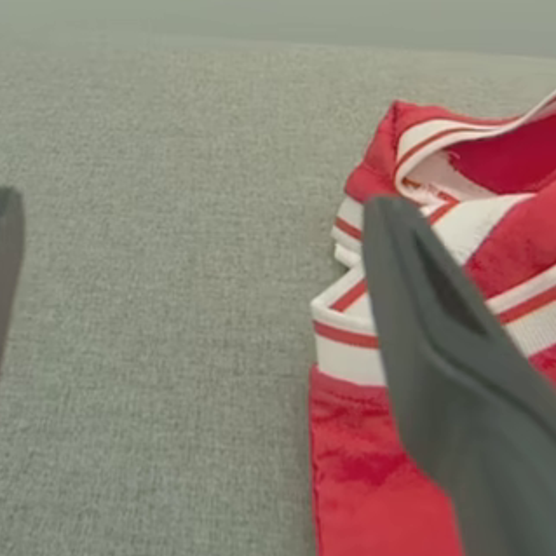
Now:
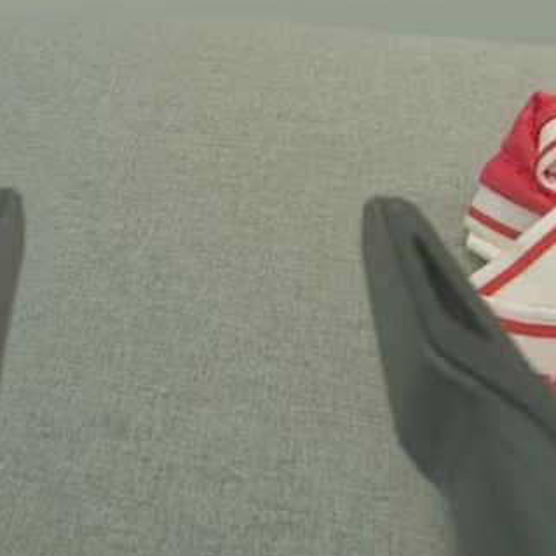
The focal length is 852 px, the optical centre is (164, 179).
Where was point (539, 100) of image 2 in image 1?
[398, 109]
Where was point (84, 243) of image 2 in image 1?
out of view
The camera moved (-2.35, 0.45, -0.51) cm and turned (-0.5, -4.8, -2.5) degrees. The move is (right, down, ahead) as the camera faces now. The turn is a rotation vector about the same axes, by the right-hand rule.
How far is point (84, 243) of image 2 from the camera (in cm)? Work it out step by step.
Match in image 1: out of view, so can't triangulate
Depth ≈ 31.7 cm
